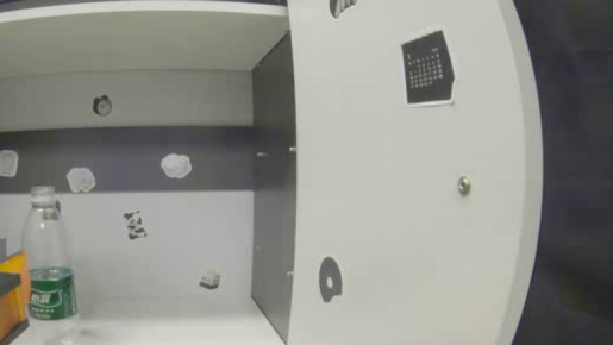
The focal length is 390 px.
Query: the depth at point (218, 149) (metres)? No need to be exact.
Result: 0.62 metres or so.
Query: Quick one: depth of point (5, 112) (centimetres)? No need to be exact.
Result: 48 centimetres, roughly.
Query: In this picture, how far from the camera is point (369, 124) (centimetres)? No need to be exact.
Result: Depth: 26 centimetres.
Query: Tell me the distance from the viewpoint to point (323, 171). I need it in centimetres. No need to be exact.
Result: Estimated at 33 centimetres.
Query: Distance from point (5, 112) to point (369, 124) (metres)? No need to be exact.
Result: About 0.58 metres, straight-line.
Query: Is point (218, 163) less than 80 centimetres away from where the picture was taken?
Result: yes
